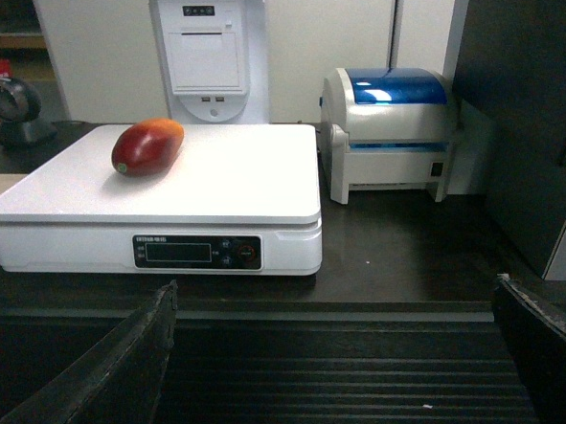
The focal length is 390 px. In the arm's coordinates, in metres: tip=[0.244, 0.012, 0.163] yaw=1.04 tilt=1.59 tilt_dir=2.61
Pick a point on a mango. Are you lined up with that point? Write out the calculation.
Mango: pixel (147, 145)
Spot straight below the gripper: below the image
Gap right in the image ≈ -0.172 m
Gap up in the image ≈ 0.325 m
Image right, in the arm's axes = (cos(yaw), sin(yaw)) = (cos(1.04), sin(1.04)) = (0.506, 0.862)
Image up, in the arm's axes = (-sin(yaw), cos(yaw)) = (-0.862, 0.506)
Move = gap right · image right + gap up · image up = -0.172 · (0.506, 0.862) + 0.325 · (-0.862, 0.506) = (-0.367, 0.016) m
Target = tip + move = (0.244, 0.012) + (-0.367, 0.016) = (-0.123, 0.028) m
Distance to move = √((-0.367)² + 0.016²) = 0.367 m
Lined up (within 0.02 m)? 0.367 ≥ 0.02, so no
